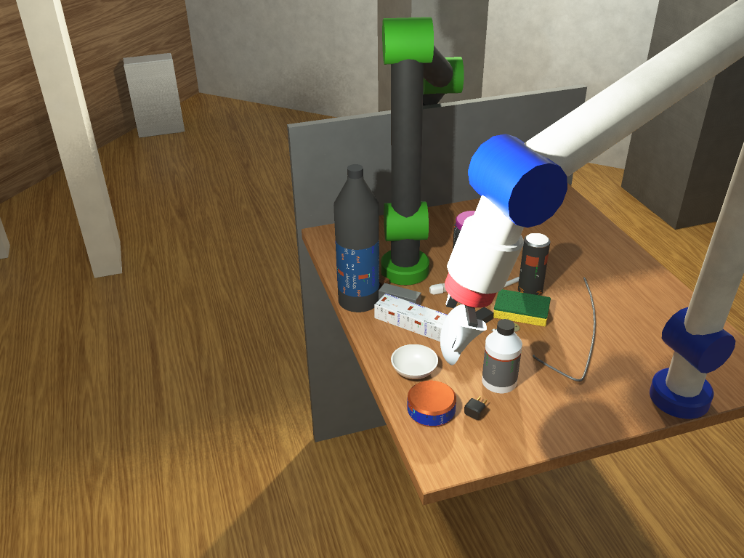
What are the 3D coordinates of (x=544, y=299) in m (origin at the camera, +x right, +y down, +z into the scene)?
(0.355, 0.043, 1.511)

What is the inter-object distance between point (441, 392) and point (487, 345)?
117 millimetres

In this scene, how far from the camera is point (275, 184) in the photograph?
3614mm

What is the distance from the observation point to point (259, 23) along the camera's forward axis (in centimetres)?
417.5

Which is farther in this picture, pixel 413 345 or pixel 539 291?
pixel 539 291

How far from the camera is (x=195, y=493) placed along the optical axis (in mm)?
2087

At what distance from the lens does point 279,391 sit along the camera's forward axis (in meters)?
2.420

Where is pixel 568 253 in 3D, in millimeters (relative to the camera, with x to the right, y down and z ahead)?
(456, -60, 1700)

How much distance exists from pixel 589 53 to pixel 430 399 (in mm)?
2712

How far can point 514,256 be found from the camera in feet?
2.804

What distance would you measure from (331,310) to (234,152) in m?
2.171

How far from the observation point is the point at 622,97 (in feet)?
2.700

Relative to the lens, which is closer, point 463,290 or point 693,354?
point 463,290

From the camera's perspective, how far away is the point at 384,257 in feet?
5.353

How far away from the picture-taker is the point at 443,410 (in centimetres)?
124.7

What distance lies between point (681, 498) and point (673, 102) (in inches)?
60.80

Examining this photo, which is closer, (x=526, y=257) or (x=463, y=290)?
(x=463, y=290)
